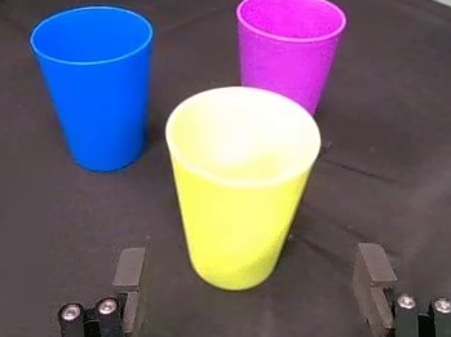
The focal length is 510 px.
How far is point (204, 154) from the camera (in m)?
0.242
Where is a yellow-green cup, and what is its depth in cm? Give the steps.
Position in the image: (244, 143)
Opposite edges: (233, 87), (269, 274)
Size in the image = sqrt((269 - 233)^2 + (274 - 87)^2) = 190 px
Real size ≈ 9.0 cm
Depth = focal length * real size / size in the image = 510 * 9.0 / 190 = 24.2 cm
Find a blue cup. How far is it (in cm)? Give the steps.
Position in the image: (92, 49)
Opposite edges: (91, 7), (91, 169)
Size in the image = 169 - 7 = 162 px
Real size ≈ 9.5 cm
Depth = focal length * real size / size in the image = 510 * 9.5 / 162 = 29.9 cm
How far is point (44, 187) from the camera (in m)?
0.293
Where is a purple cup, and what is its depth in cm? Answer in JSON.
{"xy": [275, 23], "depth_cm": 33.7}
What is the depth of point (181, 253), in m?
0.261
